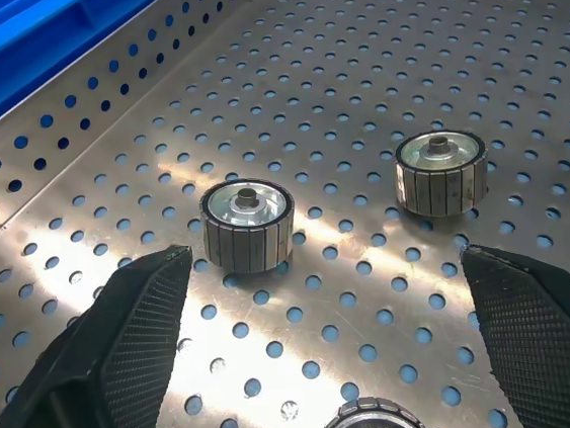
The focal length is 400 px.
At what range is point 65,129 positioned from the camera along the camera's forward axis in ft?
0.675

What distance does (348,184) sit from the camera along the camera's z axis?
0.204 meters

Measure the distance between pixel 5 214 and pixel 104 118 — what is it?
0.241 ft

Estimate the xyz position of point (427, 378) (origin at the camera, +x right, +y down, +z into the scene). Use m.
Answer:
(0.054, 0.063, 0.151)

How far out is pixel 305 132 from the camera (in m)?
0.227

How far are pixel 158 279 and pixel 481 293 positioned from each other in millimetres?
73

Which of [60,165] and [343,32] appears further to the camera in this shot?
[343,32]

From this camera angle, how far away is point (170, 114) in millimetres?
240

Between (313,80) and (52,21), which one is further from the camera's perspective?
(313,80)

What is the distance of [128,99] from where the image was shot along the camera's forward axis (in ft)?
0.782

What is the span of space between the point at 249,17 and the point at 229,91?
0.271ft

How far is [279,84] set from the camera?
0.250 m

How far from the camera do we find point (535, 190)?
7.64 inches

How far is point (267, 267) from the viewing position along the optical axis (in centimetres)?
16.8

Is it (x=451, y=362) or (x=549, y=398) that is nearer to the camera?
(x=549, y=398)

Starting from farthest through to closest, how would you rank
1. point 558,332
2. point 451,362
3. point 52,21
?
point 52,21 → point 451,362 → point 558,332

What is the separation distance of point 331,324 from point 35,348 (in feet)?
0.403

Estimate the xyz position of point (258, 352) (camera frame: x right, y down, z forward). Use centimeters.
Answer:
(-1.1, 5.6, 16.1)

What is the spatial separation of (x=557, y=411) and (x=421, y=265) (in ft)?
0.364

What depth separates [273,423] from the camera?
146 mm

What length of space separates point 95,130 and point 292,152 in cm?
11.3

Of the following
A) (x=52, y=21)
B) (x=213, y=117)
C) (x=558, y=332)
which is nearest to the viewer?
(x=558, y=332)

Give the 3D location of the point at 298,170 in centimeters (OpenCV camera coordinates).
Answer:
(0.7, -2.3, 21.2)
